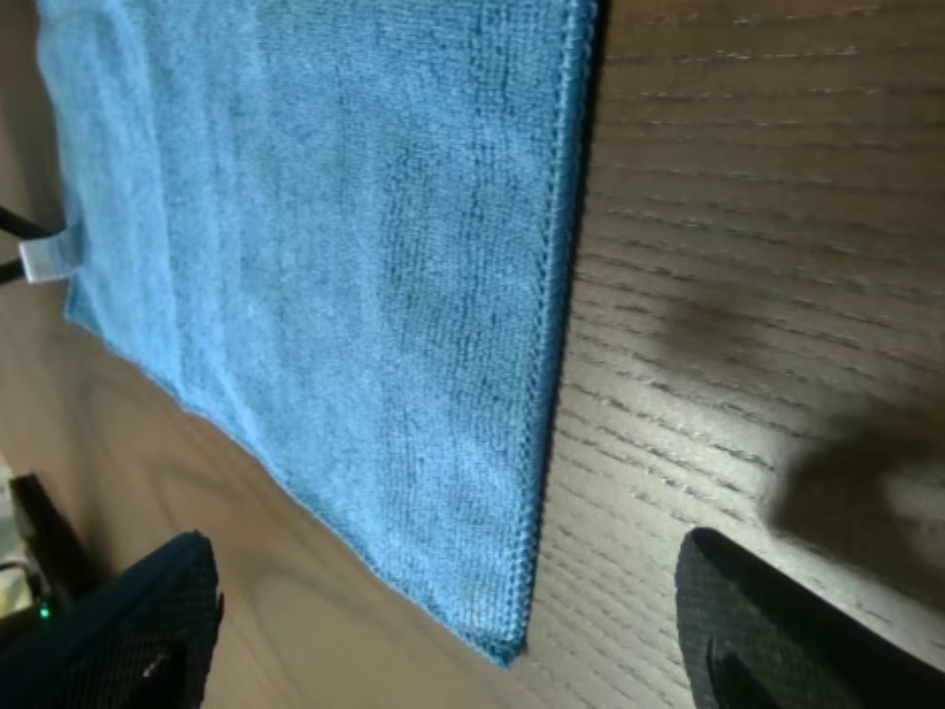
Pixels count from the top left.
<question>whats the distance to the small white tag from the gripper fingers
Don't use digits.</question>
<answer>twelve inches</answer>
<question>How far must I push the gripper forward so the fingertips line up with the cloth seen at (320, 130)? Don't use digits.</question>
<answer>four inches</answer>
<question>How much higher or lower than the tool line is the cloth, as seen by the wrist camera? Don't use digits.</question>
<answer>up two inches</answer>
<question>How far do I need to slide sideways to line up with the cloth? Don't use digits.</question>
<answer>left one inch</answer>
